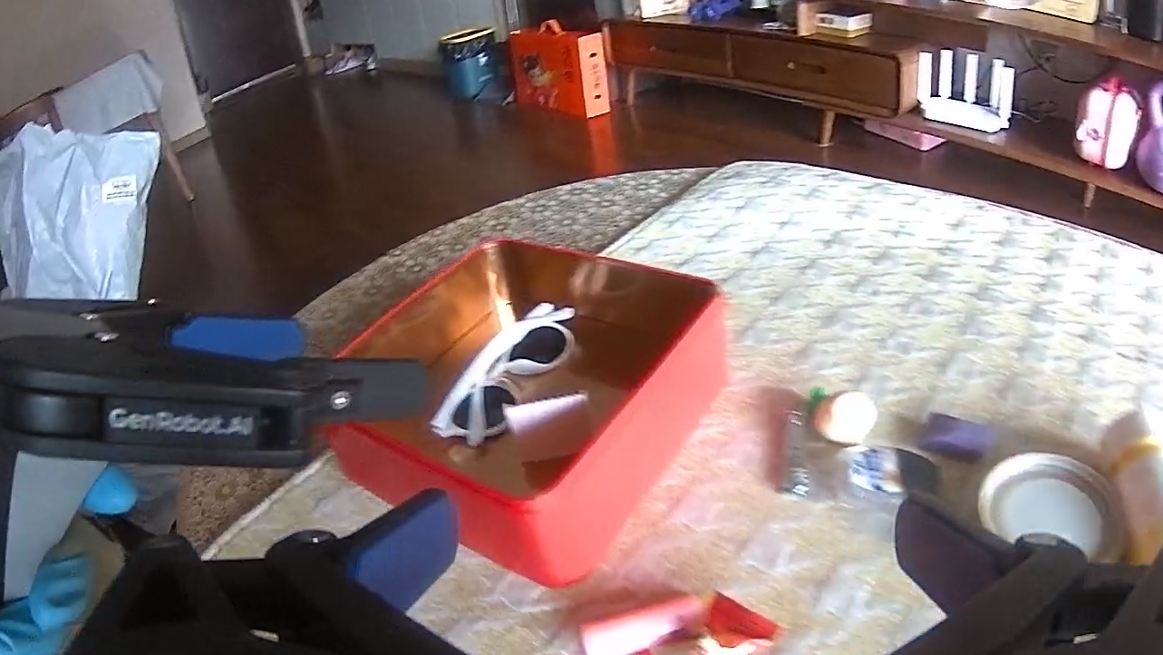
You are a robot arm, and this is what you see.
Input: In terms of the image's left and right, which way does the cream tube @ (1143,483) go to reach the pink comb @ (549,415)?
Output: left
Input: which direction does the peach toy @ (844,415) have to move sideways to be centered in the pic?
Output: left
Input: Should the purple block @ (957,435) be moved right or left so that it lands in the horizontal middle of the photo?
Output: left
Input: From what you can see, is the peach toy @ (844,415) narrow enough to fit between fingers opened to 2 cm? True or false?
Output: false
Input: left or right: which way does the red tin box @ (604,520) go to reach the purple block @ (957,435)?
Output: right
